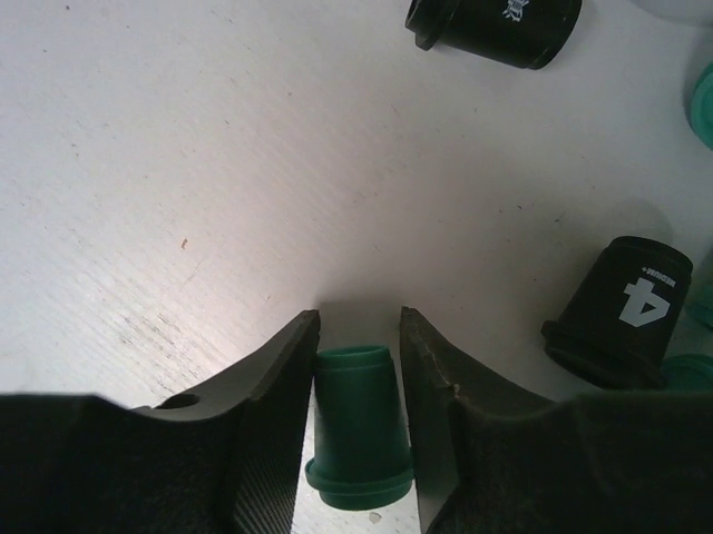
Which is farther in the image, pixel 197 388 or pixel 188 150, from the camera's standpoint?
pixel 188 150

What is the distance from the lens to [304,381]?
10.6cm

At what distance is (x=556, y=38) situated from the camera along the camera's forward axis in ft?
0.405

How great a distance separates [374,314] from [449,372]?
64 millimetres

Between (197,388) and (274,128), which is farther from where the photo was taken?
(274,128)

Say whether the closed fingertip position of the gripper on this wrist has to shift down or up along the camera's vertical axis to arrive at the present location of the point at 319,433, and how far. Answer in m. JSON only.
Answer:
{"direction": "down", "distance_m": 0.031}

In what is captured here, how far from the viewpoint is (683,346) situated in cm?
15.3

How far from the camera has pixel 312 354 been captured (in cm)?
12.8

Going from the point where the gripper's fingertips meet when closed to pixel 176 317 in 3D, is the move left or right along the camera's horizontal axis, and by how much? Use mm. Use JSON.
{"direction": "left", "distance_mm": 59}

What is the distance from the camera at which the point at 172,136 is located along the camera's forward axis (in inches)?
5.80

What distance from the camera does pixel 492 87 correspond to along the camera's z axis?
5.71 inches

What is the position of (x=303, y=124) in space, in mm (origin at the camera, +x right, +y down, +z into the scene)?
(-19, -49, 147)

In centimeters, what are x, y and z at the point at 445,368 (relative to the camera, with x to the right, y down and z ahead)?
(1.8, 2.1, 9.2)

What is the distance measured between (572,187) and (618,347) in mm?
57

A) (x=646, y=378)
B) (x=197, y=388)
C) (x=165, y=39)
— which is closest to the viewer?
(x=197, y=388)

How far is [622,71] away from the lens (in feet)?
0.473

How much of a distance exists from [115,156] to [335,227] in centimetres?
7.9

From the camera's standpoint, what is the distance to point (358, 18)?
143 millimetres

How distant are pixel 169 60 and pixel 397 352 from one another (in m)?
0.126

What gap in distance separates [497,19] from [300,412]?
11.5cm

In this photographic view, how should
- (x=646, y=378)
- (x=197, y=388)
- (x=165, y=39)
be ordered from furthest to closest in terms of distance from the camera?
1. (x=165, y=39)
2. (x=646, y=378)
3. (x=197, y=388)

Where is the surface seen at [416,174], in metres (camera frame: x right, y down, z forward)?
(0.019, -0.032, 0.148)

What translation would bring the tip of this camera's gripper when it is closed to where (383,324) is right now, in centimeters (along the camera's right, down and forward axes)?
(1.4, 0.1, 0.4)

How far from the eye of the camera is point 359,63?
0.145m

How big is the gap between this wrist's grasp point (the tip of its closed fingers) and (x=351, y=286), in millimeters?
13

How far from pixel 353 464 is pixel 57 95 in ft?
0.505

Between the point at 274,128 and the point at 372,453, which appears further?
the point at 274,128
